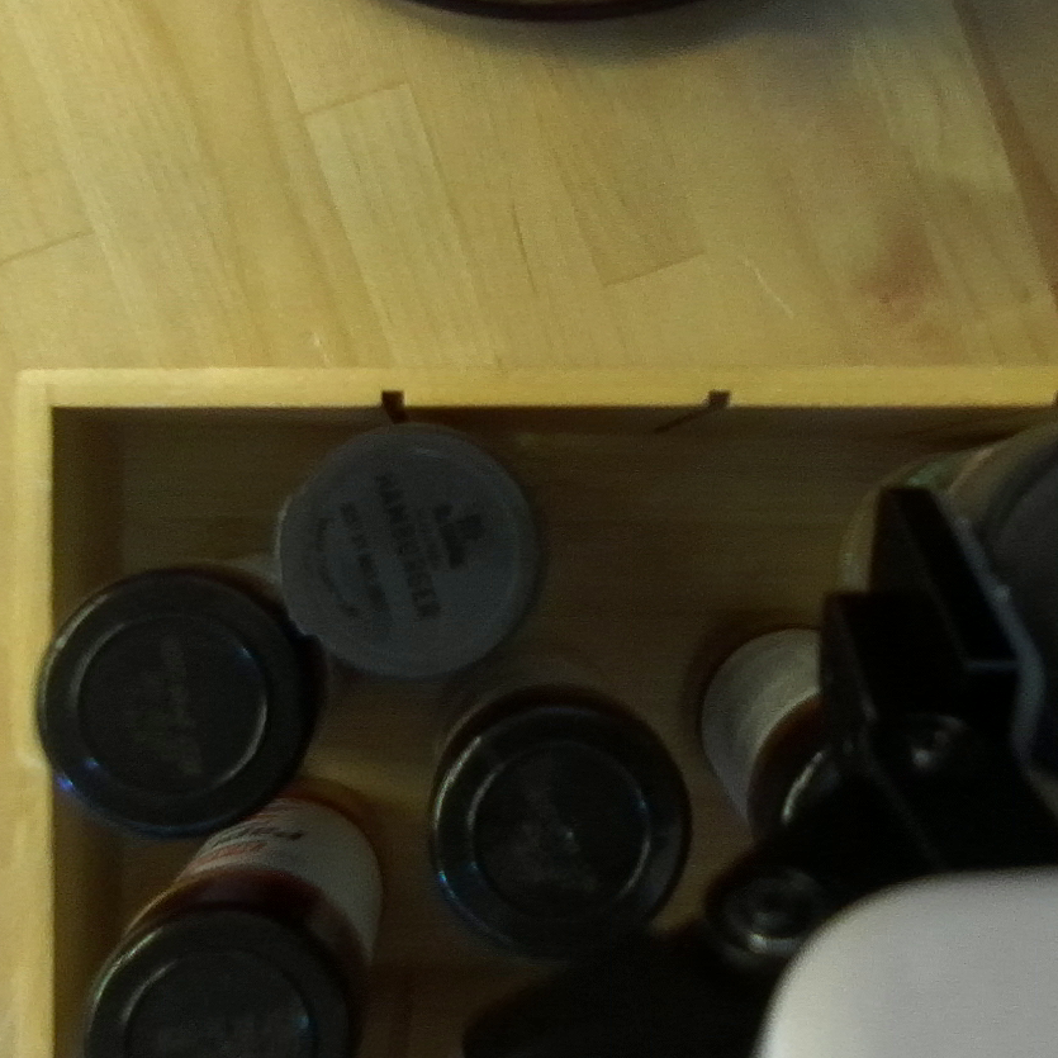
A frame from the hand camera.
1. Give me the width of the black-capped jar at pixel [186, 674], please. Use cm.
4.3 cm
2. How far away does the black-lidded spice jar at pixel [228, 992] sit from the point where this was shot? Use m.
0.212 m
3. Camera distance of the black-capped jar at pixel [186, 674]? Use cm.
20.9 cm
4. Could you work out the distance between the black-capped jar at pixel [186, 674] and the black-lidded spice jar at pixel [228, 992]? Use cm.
5.2 cm
